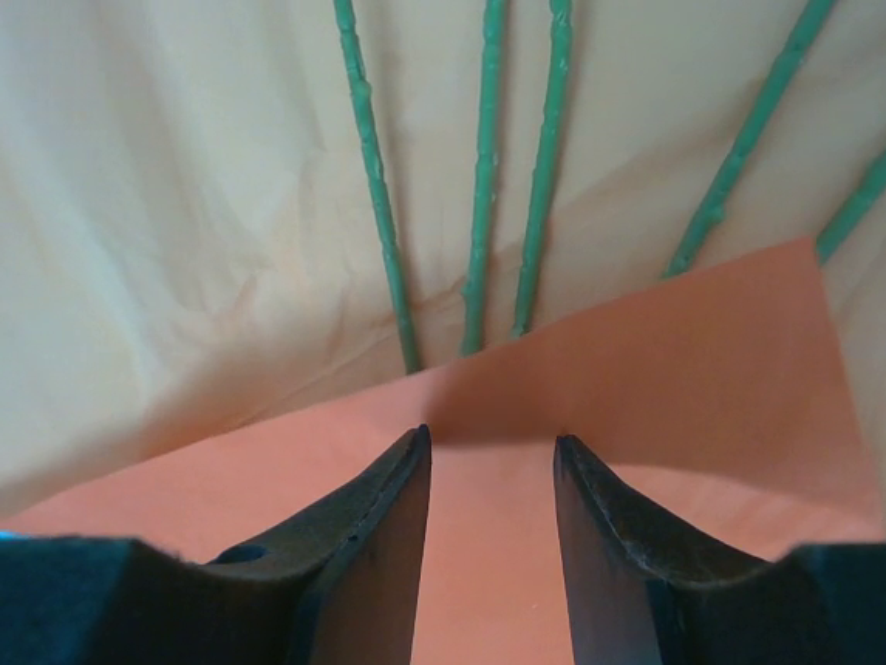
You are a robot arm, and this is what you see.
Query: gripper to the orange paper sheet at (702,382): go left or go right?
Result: Right.
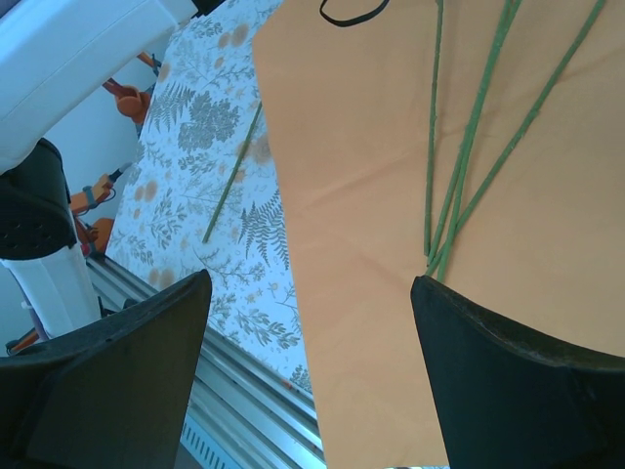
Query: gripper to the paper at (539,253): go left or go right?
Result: Right.
